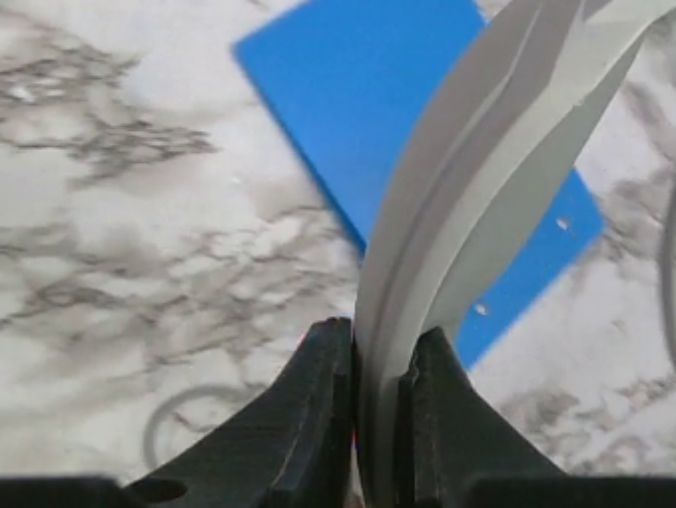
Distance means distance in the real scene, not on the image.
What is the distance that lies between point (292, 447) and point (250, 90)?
13.77 inches

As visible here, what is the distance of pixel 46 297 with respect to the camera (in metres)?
0.37

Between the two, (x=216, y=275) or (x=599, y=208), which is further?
(x=599, y=208)

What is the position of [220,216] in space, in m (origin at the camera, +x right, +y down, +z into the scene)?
(-0.059, -0.019, 0.409)

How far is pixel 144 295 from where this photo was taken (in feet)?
1.28

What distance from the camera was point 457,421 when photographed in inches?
3.66

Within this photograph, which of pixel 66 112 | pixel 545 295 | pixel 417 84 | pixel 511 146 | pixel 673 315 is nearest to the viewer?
pixel 511 146

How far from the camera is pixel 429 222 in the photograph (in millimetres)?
103

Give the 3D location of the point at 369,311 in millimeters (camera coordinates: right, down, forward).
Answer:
(5, 9, 118)

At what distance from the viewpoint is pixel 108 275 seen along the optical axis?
15.01 inches

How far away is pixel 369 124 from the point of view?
1.466 feet

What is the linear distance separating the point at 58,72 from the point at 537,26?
1.048 feet

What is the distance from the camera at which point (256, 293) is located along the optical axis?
418 millimetres

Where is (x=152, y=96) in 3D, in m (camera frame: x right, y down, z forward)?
(-0.090, -0.077, 0.392)

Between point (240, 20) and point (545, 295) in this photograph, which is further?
point (545, 295)

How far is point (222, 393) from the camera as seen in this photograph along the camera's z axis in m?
0.41

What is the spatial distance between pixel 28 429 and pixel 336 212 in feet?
0.61

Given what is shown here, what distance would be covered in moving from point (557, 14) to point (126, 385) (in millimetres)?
331

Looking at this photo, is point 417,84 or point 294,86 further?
point 417,84

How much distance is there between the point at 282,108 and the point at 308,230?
0.220ft

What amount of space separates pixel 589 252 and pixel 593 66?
481 mm

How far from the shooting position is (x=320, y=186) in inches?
17.12

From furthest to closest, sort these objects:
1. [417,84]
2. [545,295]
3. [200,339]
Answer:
1. [545,295]
2. [417,84]
3. [200,339]
